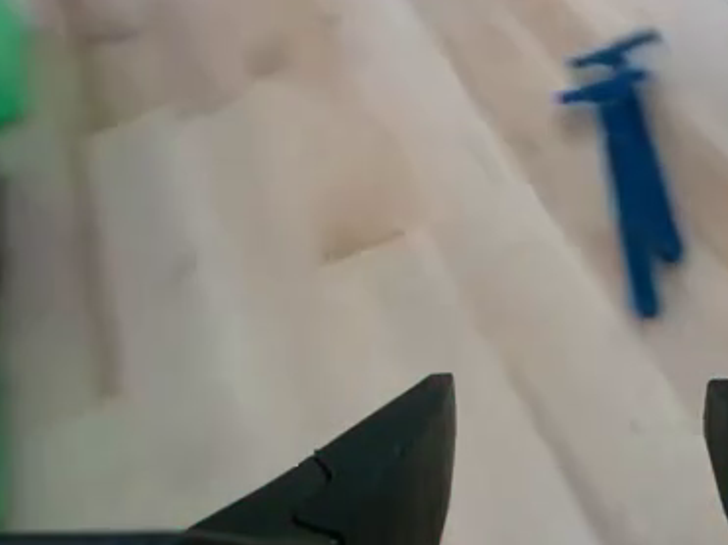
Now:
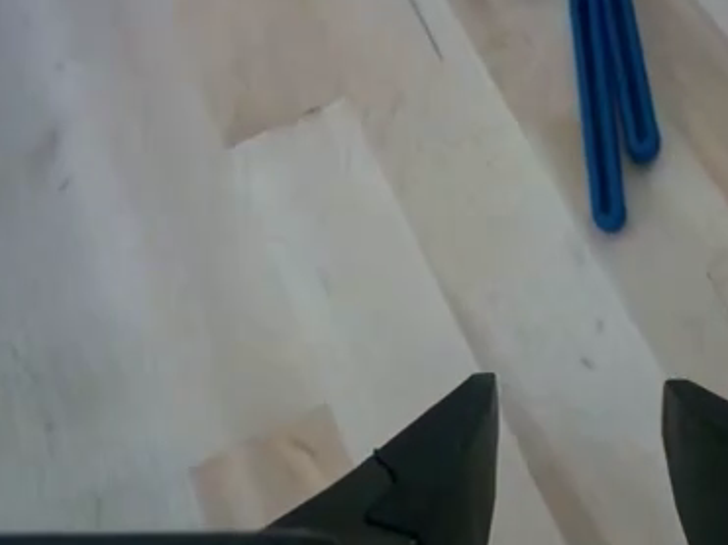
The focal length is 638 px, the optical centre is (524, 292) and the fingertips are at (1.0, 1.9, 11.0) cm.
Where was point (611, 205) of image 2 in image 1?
[646, 298]
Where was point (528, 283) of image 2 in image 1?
[579, 362]
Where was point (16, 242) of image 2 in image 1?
[156, 342]
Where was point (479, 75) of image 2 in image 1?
[531, 200]
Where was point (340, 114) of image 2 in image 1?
[418, 234]
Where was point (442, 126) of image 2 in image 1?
[501, 240]
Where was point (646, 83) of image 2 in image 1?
[671, 203]
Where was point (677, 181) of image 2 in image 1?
[703, 277]
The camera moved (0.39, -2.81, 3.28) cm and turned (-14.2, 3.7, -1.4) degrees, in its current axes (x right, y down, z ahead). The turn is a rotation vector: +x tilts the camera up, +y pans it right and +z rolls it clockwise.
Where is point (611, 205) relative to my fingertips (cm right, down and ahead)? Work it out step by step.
Match in image 1: (646, 298)
Lens distortion: small
Without the rotation = (646, 298) rotated by (14.2, -3.7, 1.4) degrees = (608, 140)
Parallax in y = 140 - 205 = -65 px
Pixels from centre = 140 - 292 = -152 px
Depth = (focal length * move down - pixels from centre * move ahead) / parallax = (638 * (-2.81) - (-152) * 3.28) / (-65) = (-1792.78 - (-498.56)) / (-65) = -1294.22 / (-65) = 19.9 cm
Right of the camera = (x - centre x) * depth / focal length = (611 - 524) * 19.9 / 638 = 2.7 cm
Down from the camera = (y - centre y) * depth / focal length = (205 - 292) * 19.9 / 638 = -2.7 cm
Offset = (right, down, depth) - fingertips = (2.7, -2.7, 19.9) - (1.0, 1.9, 11.0) = (1.7, -4.6, 8.9) cm
Between the fingers? no
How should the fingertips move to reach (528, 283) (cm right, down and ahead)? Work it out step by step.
Match in image 1: (579, 362)
Lens distortion: small
Without the rotation = (579, 362) rotated by (14.2, -3.7, 1.4) degrees = (538, 204)
Parallax in y = 204 - 283 = -79 px
Pixels from centre = 204 - 292 = -88 px
Depth = (focal length * move down - pixels from centre * move ahead) / parallax = (638 * (-2.81) - (-88) * 3.28) / (-79) = (-1792.78 - (-288.64)) / (-79) = -1504.14 / (-79) = 19.0 cm
Right of the camera = (x - centre x) * depth / focal length = (528 - 524) * 19.0 / 638 = 0.1 cm
Down from the camera = (y - centre y) * depth / focal length = (283 - 292) * 19.0 / 638 = -0.3 cm
Offset = (right, down, depth) - fingertips = (0.1, -0.3, 19.0) - (1.0, 1.9, 11.0) = (-0.9, -2.2, 8.0) cm
Between the fingers? no
